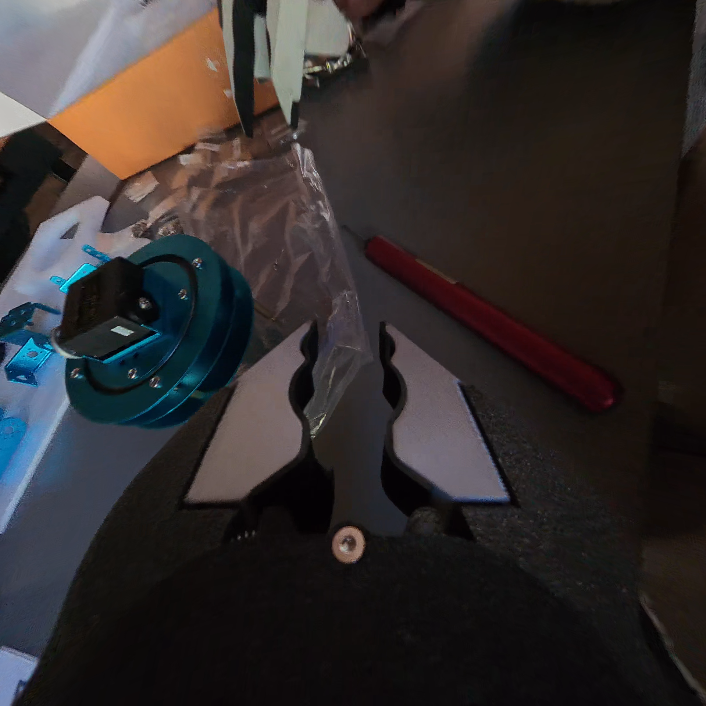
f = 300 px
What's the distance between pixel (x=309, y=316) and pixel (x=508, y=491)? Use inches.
Roughly 7.2 inches in a straight line.
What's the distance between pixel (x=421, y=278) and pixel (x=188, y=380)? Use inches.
Roughly 5.7 inches in a straight line.
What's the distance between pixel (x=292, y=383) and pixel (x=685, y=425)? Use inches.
Roughly 6.9 inches in a straight line.
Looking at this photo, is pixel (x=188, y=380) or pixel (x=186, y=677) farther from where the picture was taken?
The more distant is pixel (x=188, y=380).
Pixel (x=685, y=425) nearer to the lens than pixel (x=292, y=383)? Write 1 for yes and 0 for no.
0
